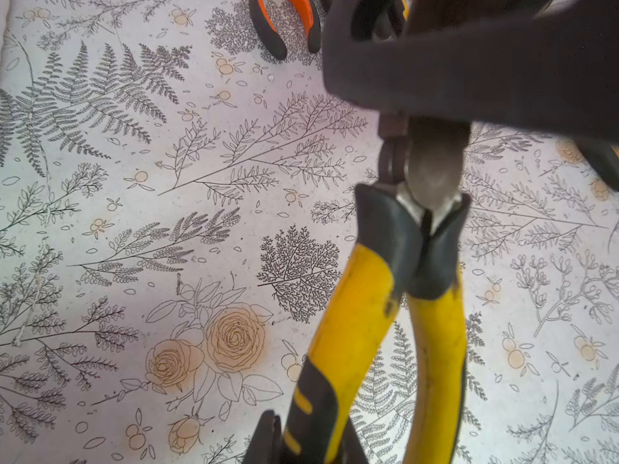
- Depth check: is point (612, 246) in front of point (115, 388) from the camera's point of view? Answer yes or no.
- no
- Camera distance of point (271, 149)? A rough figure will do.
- 9 in
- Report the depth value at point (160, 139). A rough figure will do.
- 9 in
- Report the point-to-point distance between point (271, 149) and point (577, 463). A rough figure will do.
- 11 in
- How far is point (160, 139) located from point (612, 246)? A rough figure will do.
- 13 in
